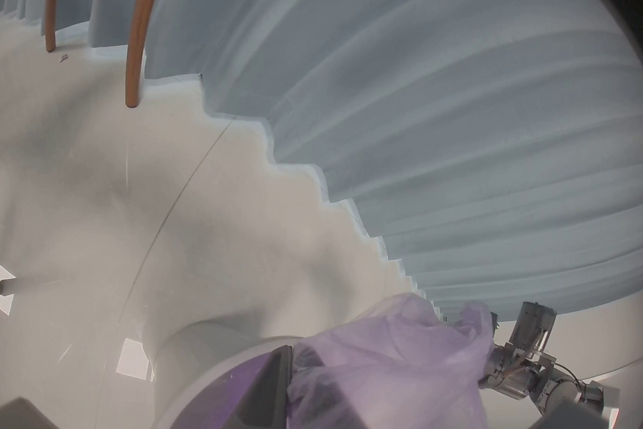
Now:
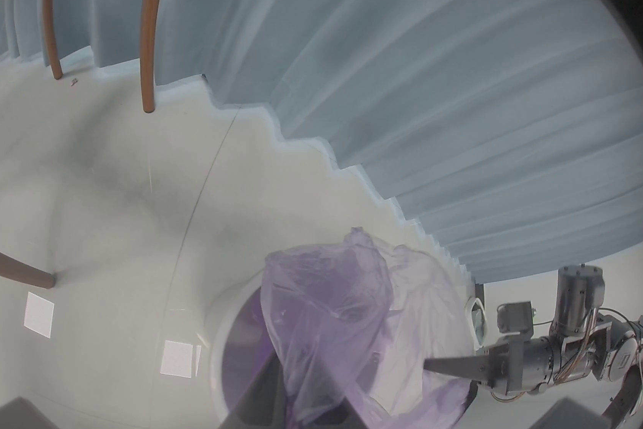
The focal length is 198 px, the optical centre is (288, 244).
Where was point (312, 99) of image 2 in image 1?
[314, 125]
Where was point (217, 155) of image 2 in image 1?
[198, 169]
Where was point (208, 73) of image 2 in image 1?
[205, 74]
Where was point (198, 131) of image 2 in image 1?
[181, 138]
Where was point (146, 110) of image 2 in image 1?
[128, 104]
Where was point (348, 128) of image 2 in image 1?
[346, 161]
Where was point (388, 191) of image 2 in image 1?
[376, 230]
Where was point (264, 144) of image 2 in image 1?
[253, 163]
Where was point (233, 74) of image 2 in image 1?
[231, 81]
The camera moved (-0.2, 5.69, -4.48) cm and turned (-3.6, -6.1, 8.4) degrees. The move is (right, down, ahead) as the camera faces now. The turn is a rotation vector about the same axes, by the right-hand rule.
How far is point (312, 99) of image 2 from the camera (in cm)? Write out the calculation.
In image 1: (314, 125)
Lens distortion: too large to triangulate
Estimated depth ≈ 38.9 cm
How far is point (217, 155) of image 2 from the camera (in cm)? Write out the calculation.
In image 1: (198, 169)
Lens distortion: too large to triangulate
Estimated depth ≈ 43.5 cm
